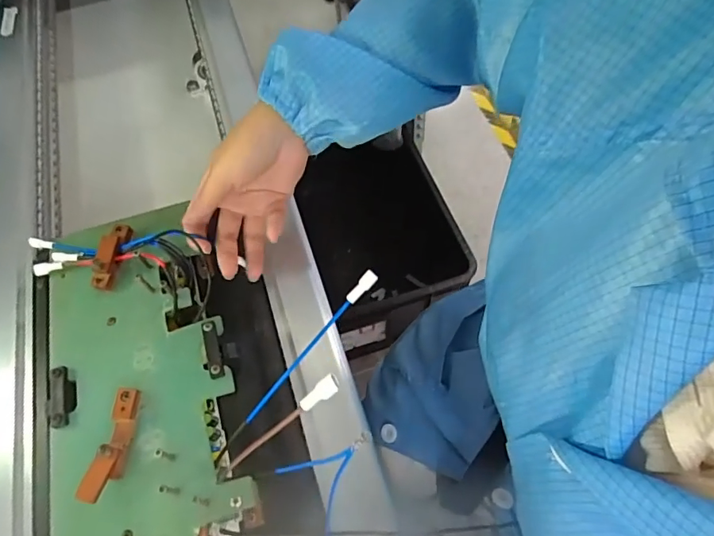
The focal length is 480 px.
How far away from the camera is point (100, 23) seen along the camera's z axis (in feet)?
2.648

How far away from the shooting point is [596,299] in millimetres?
248

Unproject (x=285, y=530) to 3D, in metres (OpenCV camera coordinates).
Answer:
(-0.051, 0.189, 0.342)

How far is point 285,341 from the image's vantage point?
0.403m

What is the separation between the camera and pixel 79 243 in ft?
1.358

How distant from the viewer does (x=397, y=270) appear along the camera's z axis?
1305mm

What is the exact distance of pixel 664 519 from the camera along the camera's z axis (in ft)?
0.633

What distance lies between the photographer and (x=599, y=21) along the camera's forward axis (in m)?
0.240

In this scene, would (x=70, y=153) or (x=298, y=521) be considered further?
(x=70, y=153)

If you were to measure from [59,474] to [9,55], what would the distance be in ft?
1.767

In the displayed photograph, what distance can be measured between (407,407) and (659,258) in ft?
1.189

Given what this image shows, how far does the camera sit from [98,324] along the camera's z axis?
1.252ft

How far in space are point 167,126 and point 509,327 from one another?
65.8cm

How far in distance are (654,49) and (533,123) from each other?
66mm

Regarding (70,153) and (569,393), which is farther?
(70,153)

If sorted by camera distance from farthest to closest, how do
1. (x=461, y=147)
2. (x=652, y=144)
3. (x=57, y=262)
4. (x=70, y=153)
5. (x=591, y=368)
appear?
1. (x=461, y=147)
2. (x=70, y=153)
3. (x=57, y=262)
4. (x=591, y=368)
5. (x=652, y=144)

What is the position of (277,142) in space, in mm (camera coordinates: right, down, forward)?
(-61, -96, 375)

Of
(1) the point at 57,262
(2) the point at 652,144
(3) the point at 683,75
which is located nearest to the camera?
(3) the point at 683,75

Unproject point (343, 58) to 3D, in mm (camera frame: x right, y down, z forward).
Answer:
(-10, -152, 356)

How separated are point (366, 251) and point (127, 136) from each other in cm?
67.1

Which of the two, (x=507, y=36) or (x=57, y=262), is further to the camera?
(x=57, y=262)

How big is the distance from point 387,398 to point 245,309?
0.758ft

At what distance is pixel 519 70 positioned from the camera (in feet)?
1.014
